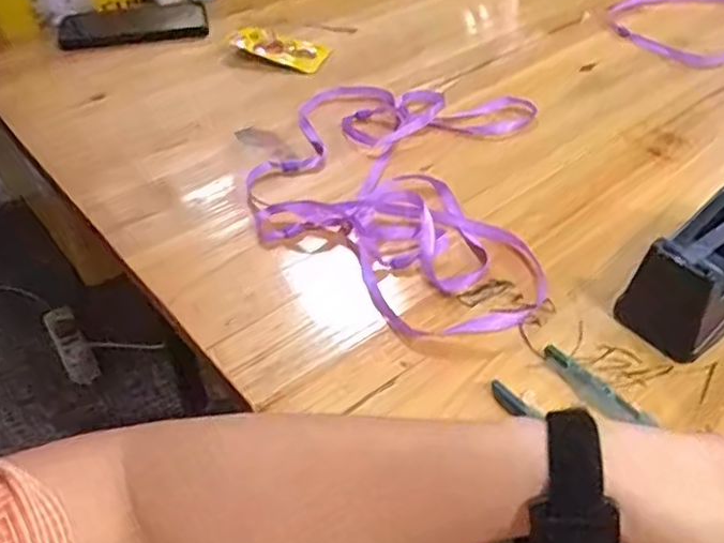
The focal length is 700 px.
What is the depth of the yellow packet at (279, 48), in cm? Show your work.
Endpoints: (231, 35), (323, 62)
Actual size ~ 10.3 cm
Apparent size = sqrt((323 - 231)**2 + (62 - 35)**2) = 96 px
Distance = focal length * actual size / apparent size = 700 * 10.3 / 96 = 75.1 cm
